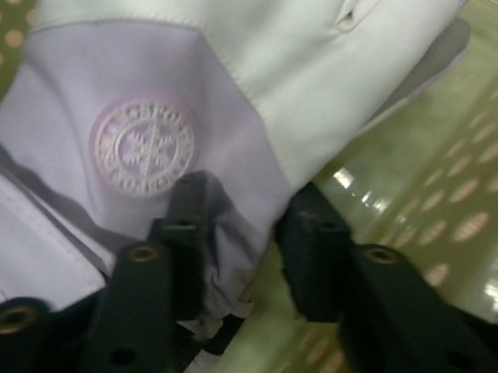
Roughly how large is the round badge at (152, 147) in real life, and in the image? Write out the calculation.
True size ≈ 2.5 cm
Opposite edges: (94, 147), (193, 147)
Apparent size = 193 - 94 = 99 px
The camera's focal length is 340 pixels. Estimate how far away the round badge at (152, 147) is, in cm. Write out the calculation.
Distance from the camera = focal length · true size / apparent size = 340 · 2.5 / 99 = 8.6 cm
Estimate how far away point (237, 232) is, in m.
0.084
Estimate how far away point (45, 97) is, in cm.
8.9
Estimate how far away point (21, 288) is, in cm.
7.4
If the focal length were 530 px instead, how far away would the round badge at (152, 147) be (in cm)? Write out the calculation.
Distance from the camera = focal length · true size / apparent size = 530 · 2.5 / 99 = 13.4 cm
